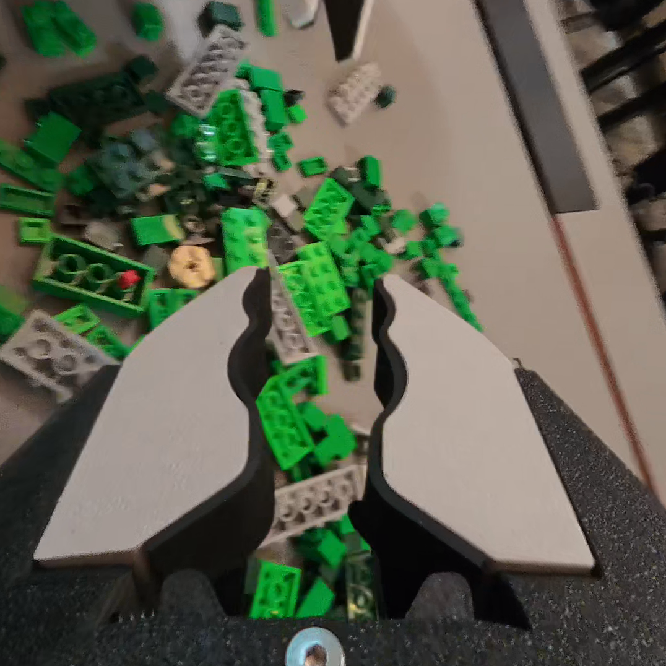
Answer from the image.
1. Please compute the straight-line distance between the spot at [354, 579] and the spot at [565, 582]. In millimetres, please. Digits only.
142
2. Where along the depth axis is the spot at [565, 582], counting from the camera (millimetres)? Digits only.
62
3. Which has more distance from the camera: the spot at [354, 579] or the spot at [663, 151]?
spot at [663, 151]
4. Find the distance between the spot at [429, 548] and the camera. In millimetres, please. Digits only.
68
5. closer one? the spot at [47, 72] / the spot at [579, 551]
spot at [579, 551]
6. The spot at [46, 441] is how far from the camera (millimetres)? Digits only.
77
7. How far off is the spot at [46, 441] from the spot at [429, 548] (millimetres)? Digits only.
59
